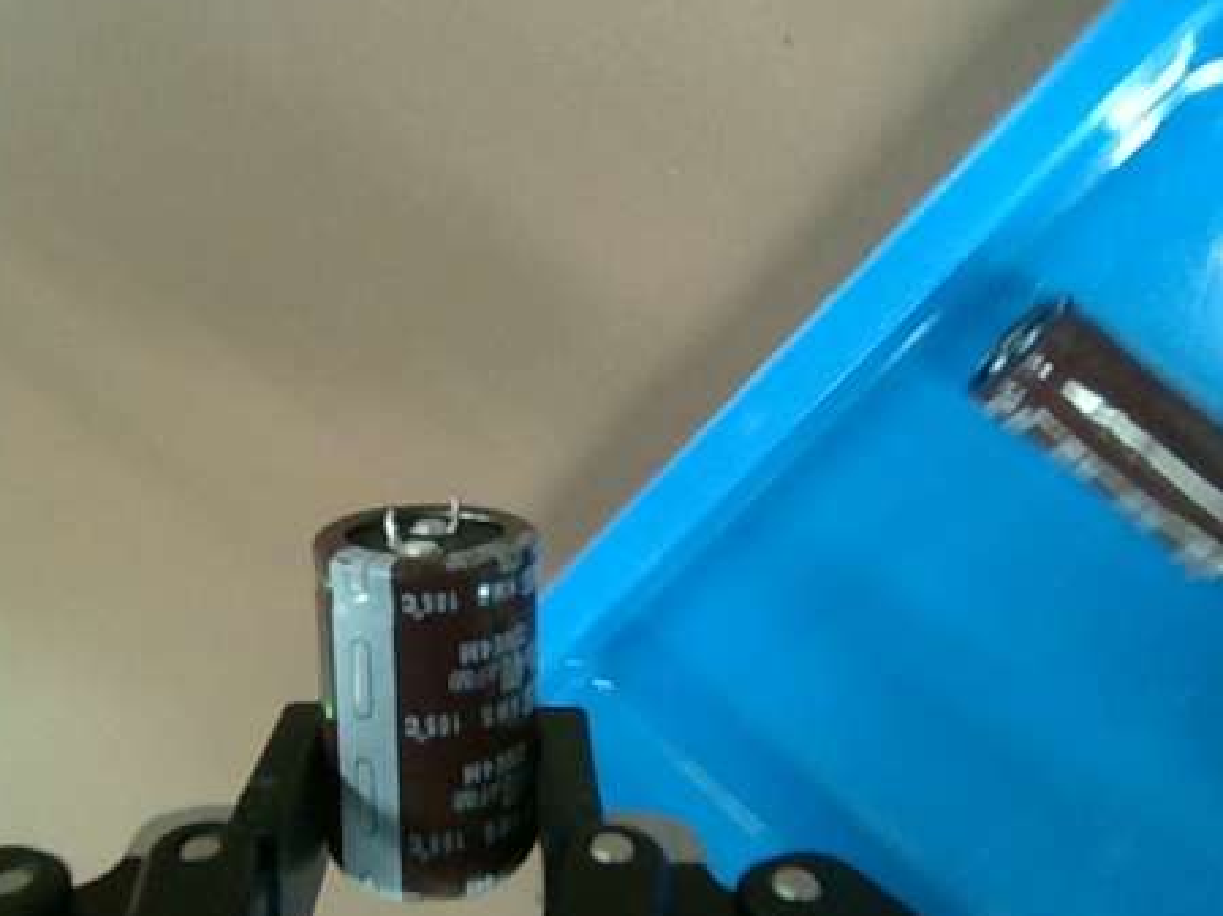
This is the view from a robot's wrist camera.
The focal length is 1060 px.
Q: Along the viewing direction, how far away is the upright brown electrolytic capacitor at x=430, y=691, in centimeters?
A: 13.0 cm or so.
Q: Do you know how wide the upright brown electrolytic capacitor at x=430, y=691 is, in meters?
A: 0.028 m wide.
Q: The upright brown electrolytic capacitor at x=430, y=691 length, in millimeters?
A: 50 mm end to end.
